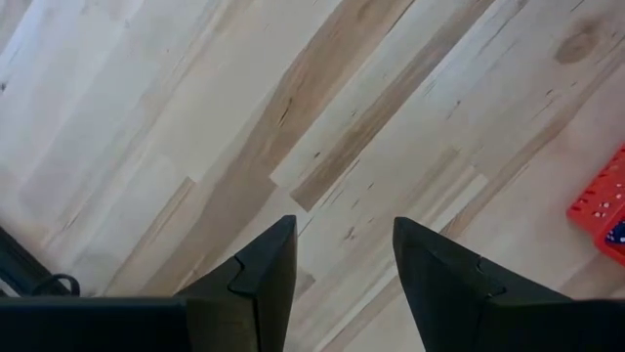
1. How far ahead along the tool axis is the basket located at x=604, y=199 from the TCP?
Around 8.7cm to go.
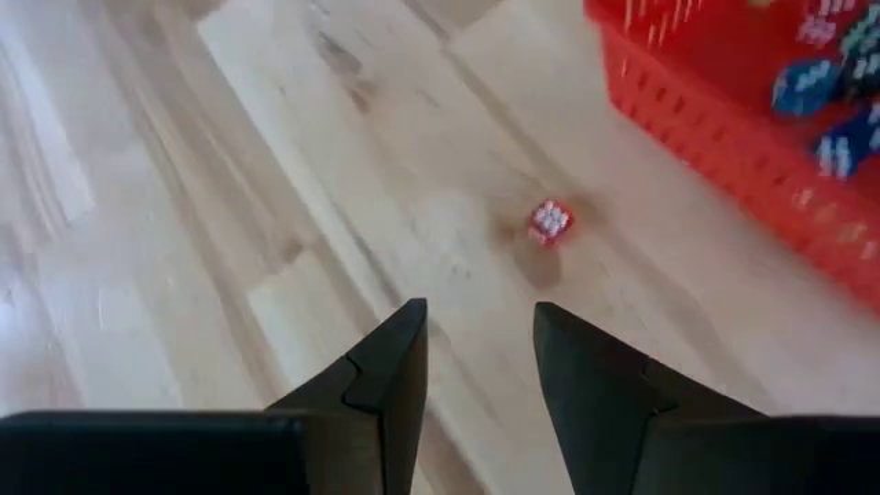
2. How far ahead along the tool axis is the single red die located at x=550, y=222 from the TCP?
Around 6.0cm to go.
